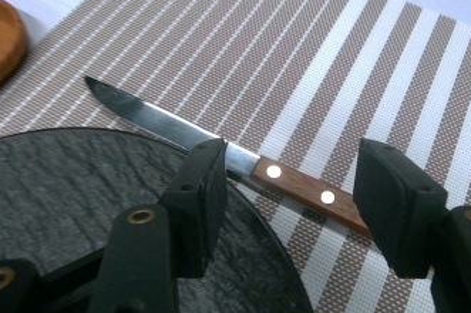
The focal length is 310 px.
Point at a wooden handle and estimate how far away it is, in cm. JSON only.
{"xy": [329, 201], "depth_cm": 13.9}
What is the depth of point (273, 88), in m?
0.172
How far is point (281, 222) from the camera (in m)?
0.146
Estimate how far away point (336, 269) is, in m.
0.139
